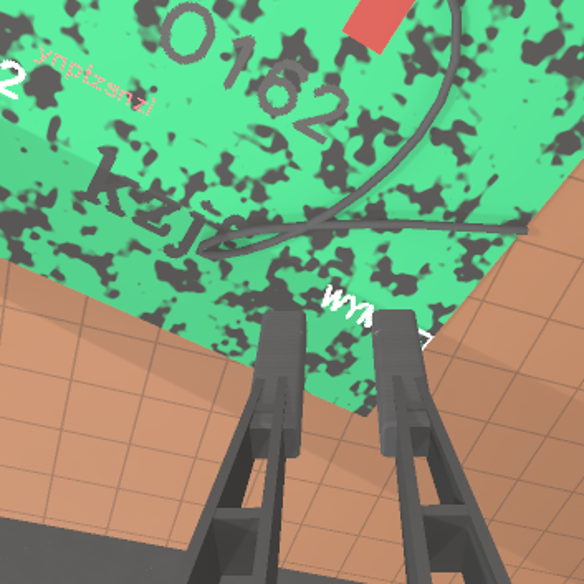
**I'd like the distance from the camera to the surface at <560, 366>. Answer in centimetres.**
Estimated at 27.4 cm.

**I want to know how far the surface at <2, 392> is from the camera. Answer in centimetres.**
Around 29.1 cm.

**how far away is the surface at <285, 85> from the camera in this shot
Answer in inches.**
The camera is 8.3 in from the surface at <285, 85>.

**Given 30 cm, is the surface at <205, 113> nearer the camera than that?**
yes

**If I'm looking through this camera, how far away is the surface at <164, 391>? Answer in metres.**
Its depth is about 0.288 m.

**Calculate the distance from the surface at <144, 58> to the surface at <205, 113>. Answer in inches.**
Close to 1.0 in.

